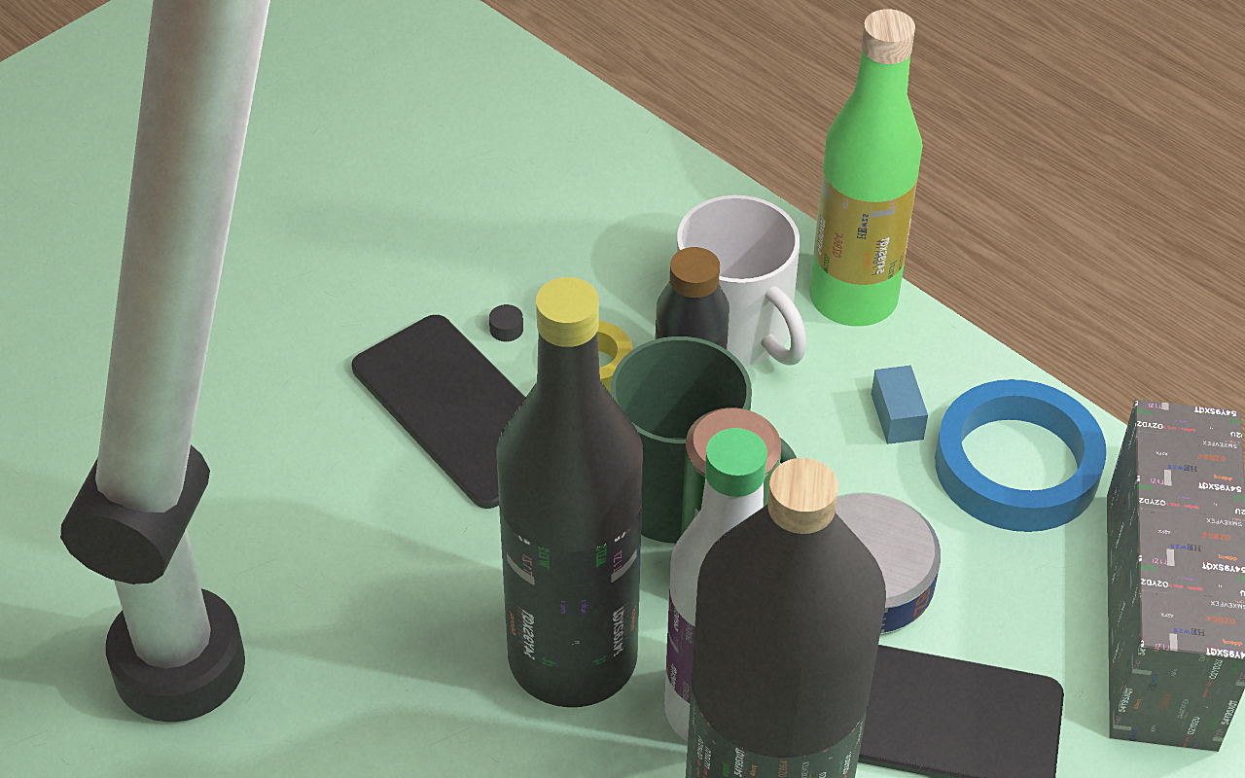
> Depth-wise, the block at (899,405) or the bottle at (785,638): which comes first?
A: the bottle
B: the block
A
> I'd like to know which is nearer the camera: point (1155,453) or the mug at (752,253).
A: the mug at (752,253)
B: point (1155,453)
B
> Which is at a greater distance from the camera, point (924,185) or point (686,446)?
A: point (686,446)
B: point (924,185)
B
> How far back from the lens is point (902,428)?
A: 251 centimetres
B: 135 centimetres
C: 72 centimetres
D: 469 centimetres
B
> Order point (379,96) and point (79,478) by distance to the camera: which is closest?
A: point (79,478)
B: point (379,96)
A
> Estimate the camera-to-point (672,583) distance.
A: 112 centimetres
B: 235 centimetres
A
